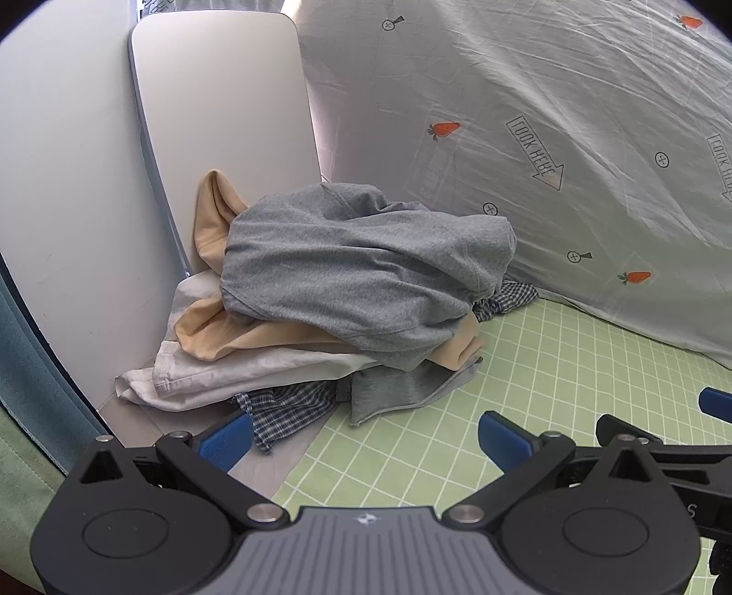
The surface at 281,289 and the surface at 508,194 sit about 44.7 cm from each other.
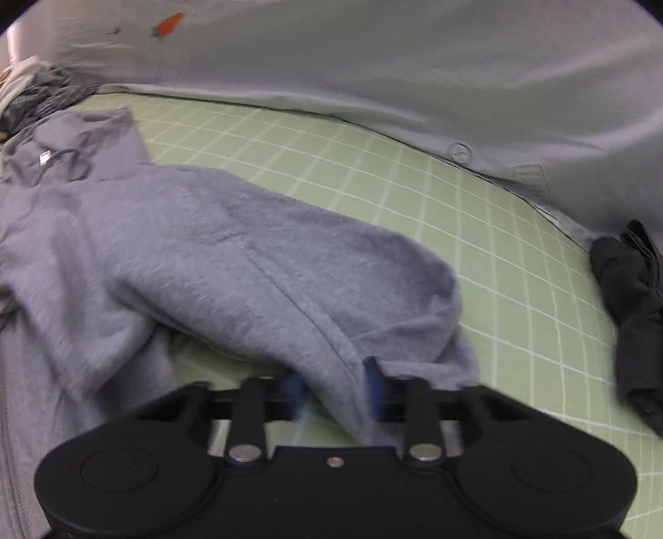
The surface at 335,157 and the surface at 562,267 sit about 27.7 cm from each other.
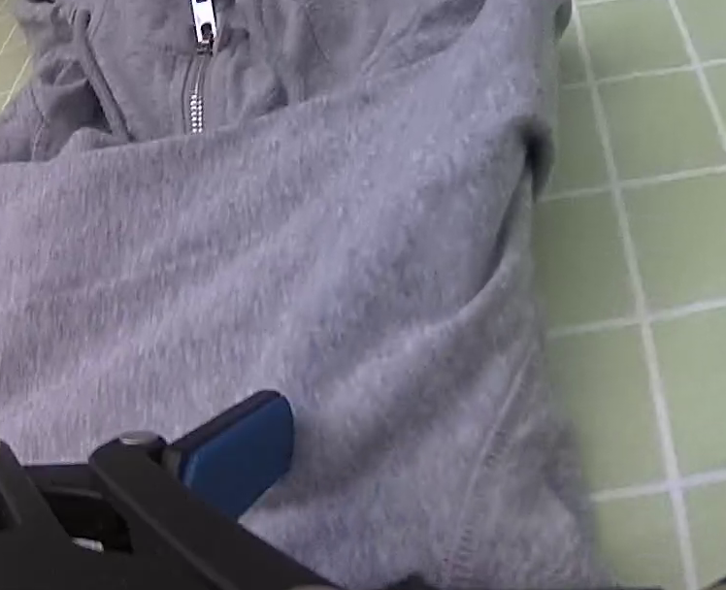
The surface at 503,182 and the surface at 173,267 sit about 9.8 cm from each other.
